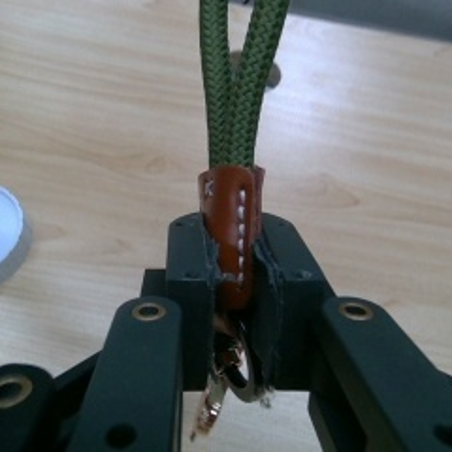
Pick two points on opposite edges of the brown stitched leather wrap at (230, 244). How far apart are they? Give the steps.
Actual size: about 3.1 cm
Endpoints: (230, 166), (230, 309)
Apparent size = 309 - 166 = 143 px
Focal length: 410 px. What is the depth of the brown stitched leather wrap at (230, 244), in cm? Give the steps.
Distance = focal length * actual size / apparent size = 410 * 3.1 / 143 = 8.9 cm
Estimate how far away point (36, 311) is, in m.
0.200
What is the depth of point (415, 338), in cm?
20.5
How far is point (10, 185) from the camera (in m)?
0.238
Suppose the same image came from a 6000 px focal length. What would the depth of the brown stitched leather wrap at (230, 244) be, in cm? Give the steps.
Distance = focal length * actual size / apparent size = 6000 * 3.1 / 143 = 130.1 cm
